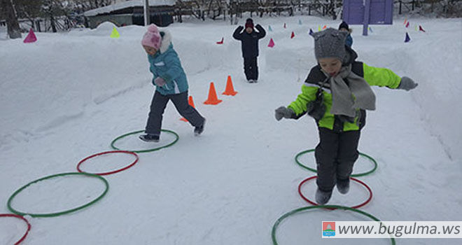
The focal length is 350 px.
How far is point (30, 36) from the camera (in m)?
6.973
